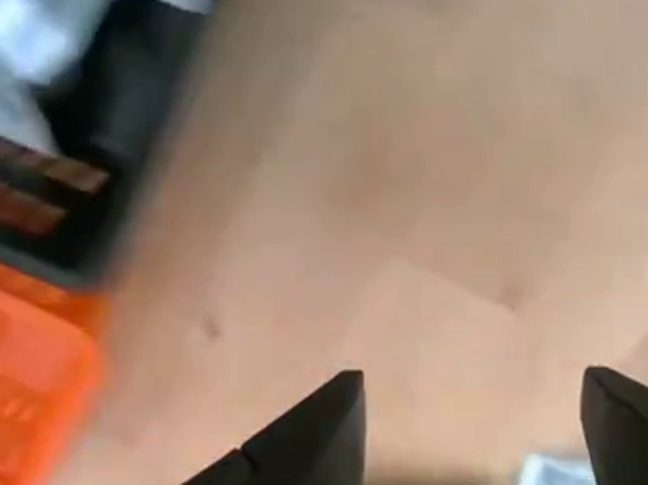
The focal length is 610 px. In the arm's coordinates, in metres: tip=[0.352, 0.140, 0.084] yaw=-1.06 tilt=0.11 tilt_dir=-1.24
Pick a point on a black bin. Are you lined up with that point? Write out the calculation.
Black bin: pixel (34, 101)
Where the gripper would land: (417, 247)
Gap right in the picture ≈ -0.094 m
Gap up in the picture ≈ 0.047 m
Picture right, in the arm's axes = (cos(yaw), sin(yaw)) = (cos(-1.06), sin(-1.06)) = (0.489, -0.872)
Picture up, in the arm's axes = (-sin(yaw), cos(yaw)) = (0.872, 0.489)
Move = gap right * picture right + gap up * picture up = -0.094 * (0.489, -0.872) + 0.047 * (0.872, 0.489) = (-0.005, 0.105) m
New position = tip + move = (0.352, 0.140) + (-0.005, 0.105) = (0.347, 0.245) m
Distance to move = sqrt((-0.005)^2 + 0.105^2) = 0.105 m
Lined up (within 0.02 m)? 0.105 >= 0.02, so no
